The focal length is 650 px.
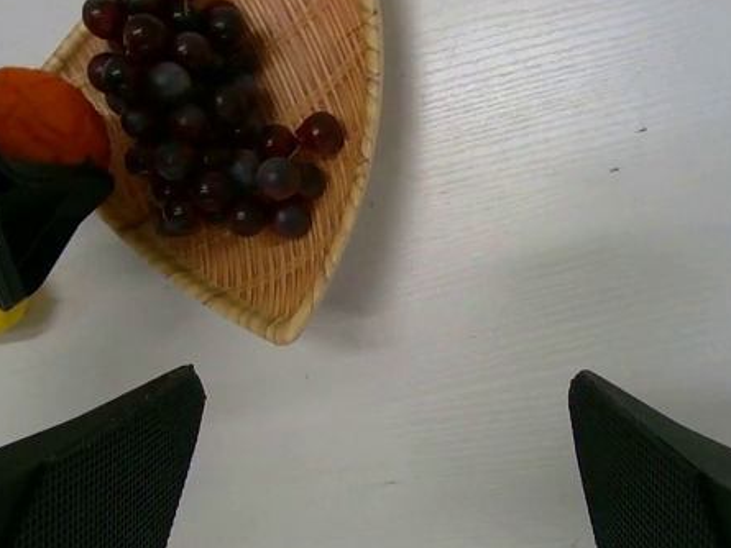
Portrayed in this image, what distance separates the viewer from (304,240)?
13.05 inches

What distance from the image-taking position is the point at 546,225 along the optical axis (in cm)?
31.7

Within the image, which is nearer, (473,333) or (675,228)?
(675,228)

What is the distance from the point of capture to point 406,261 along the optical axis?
345 mm

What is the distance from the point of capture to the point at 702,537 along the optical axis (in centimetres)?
7.7

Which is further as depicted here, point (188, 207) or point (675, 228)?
point (188, 207)

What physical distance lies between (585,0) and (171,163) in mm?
209

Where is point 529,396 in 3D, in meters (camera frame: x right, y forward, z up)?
(0.085, 0.326, -0.064)

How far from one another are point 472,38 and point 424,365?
16.9cm

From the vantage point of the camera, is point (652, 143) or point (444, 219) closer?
point (652, 143)

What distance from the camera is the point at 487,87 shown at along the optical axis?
0.322 metres

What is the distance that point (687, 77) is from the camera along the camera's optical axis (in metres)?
0.288

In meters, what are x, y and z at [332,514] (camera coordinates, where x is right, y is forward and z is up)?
(-0.019, 0.374, -0.142)

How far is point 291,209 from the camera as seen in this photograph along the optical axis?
32.4cm

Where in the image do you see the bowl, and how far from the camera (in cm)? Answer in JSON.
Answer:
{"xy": [316, 38], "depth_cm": 33.9}

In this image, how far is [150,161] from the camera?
321mm

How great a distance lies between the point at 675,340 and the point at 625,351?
0.024 meters

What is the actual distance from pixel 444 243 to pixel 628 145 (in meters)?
0.102
